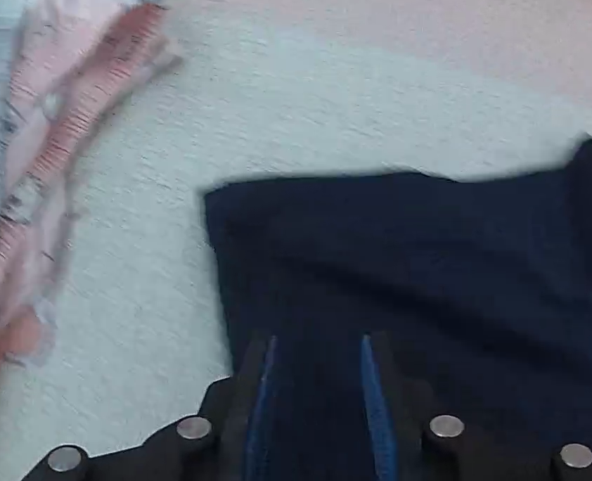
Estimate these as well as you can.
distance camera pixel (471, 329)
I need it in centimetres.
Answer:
15.9 cm
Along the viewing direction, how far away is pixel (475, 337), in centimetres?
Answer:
15.9 cm
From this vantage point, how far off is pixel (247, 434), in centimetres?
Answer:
7.3 cm
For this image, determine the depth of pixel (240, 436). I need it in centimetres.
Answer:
7.3 cm
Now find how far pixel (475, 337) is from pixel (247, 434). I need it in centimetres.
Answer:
11.7 cm
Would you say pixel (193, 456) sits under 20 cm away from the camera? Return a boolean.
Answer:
True
